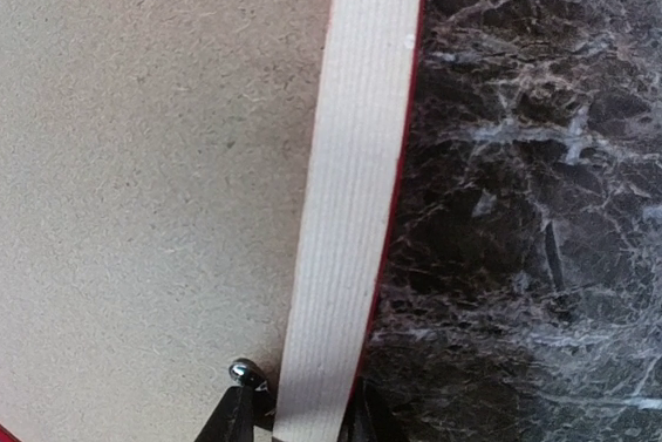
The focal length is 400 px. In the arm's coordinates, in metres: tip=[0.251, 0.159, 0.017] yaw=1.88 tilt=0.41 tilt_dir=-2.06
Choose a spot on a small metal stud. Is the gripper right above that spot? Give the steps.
Small metal stud: pixel (246, 372)
Spot straight below the gripper: (301, 402)
Gap right in the picture ≈ -0.015 m
Gap up in the picture ≈ 0.007 m
Picture right, in the arm's axes = (cos(yaw), sin(yaw)) = (cos(1.88), sin(1.88)) = (-0.304, 0.953)
Picture up, in the arm's axes = (-sin(yaw), cos(yaw)) = (-0.953, -0.304)
Move = gap right × picture right + gap up × picture up = -0.015 × (-0.304, 0.953) + 0.007 × (-0.953, -0.304) = (-0.002, -0.016) m
Target = tip + move = (0.251, 0.159) + (-0.002, -0.016) = (0.249, 0.143) m
Distance to move = √((-0.002)² + (-0.016)²) = 0.016 m
Lined up (within 0.02 m)? 0.016 < 0.02, so yes
